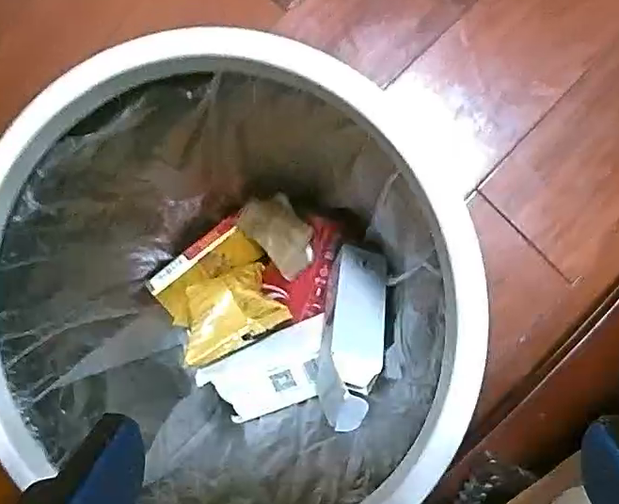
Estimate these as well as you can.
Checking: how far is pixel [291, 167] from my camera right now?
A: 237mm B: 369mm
B
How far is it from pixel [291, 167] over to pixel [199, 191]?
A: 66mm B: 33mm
A
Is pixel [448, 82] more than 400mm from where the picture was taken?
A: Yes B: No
A
